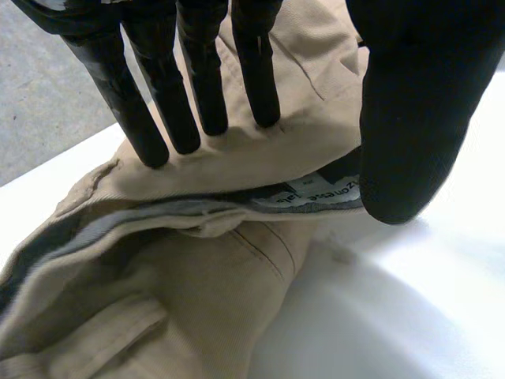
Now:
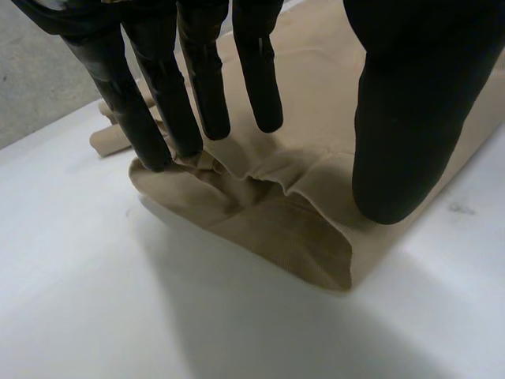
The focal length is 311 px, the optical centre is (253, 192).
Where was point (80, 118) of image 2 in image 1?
[81, 151]
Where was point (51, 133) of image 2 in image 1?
[56, 165]
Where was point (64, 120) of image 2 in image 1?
[67, 152]
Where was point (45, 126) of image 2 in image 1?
[51, 158]
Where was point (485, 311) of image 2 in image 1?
[412, 334]
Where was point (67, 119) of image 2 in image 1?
[70, 152]
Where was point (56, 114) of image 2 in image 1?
[61, 147]
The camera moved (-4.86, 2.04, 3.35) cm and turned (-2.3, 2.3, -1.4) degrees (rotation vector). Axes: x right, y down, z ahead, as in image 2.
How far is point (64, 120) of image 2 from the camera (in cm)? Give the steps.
Same point in image 1: (67, 152)
Lens distortion: small
With the camera's turn undone = (67, 152) rotated by (2.3, -2.3, 1.4) degrees = (50, 133)
Disparity in x = 50 − 64 = -14 px
Pixels from centre = 50 − 253 = -203 px
Depth = (focal length × move right − pixels from centre × move ahead) ÷ disparity = (311 × (-4.86) − (-203) × 3.35) ÷ (-14) = (-1511.46 − (-680.05)) ÷ (-14) = -831.41 ÷ (-14) = 59.4 cm
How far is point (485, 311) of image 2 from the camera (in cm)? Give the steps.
Same point in image 1: (412, 334)
Lens distortion: small
With the camera's turn undone = (412, 334) rotated by (2.3, -2.3, 1.4) degrees = (391, 320)
Disparity in x = 391 − 485 = -94 px
Pixels from centre = 391 − 253 = 138 px
Depth = (focal length × move right − pixels from centre × move ahead) ÷ disparity = (311 × (-4.86) − 138 × 3.35) ÷ (-94) = (-1511.46 − 462.3) ÷ (-94) = -1973.76 ÷ (-94) = 21.0 cm
